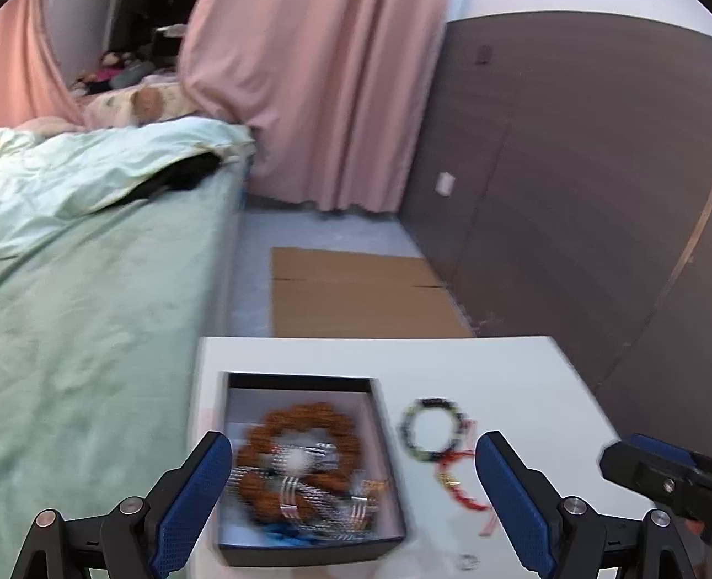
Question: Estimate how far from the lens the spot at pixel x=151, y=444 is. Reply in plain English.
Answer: 201 millimetres, roughly.

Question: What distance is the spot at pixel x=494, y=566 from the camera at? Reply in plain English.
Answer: I'd say 167 millimetres.

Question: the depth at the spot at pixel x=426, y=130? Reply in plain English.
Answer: That's 1508 millimetres.

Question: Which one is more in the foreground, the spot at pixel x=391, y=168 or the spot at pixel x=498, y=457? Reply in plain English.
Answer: The spot at pixel x=498, y=457 sits closer.

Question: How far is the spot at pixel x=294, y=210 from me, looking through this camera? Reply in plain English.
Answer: The depth is 1698 millimetres.

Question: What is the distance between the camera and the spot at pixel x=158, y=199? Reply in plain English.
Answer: It's about 558 millimetres away.

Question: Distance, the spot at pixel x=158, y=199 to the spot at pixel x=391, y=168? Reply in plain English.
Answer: The distance is about 1237 millimetres.

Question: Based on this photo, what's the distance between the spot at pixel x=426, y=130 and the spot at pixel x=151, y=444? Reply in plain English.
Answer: Around 1658 millimetres, point to point.

